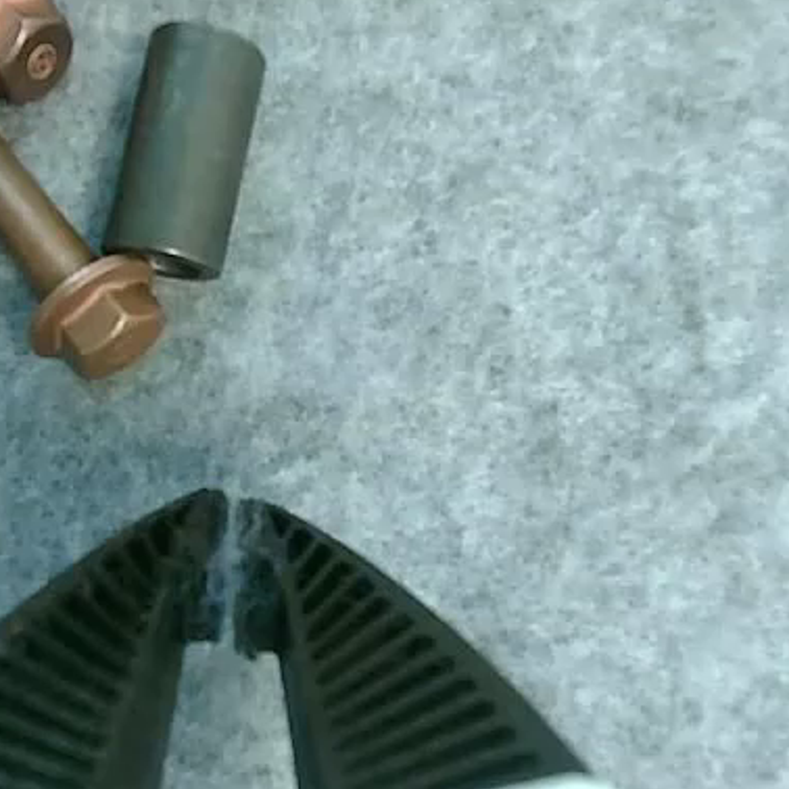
To grasp the sleeve, the gripper must open about 1.7 centimetres.
The span of the sleeve along its longest direction is 3.6 centimetres.
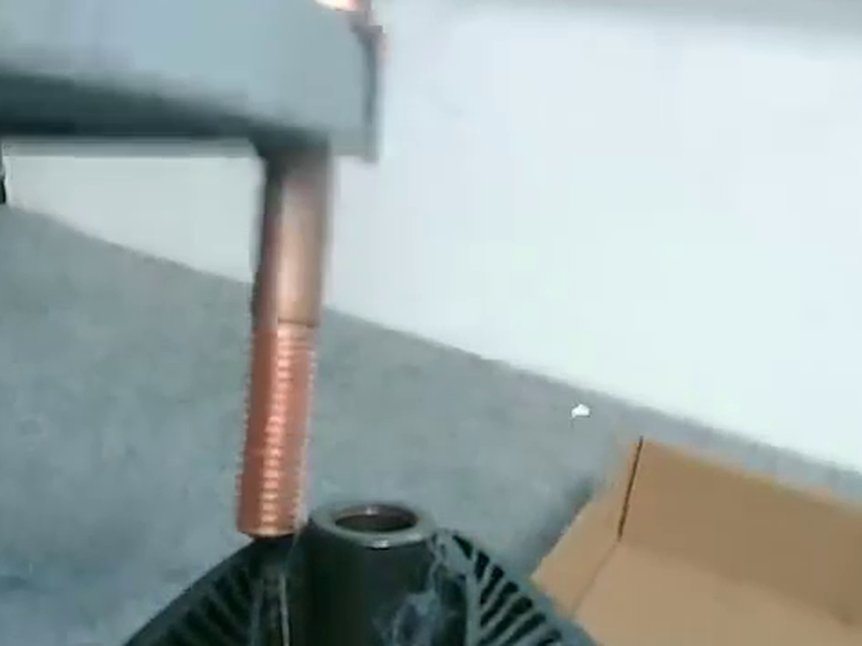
The span of the hanging bolt along its longest direction is 5.5 centimetres.
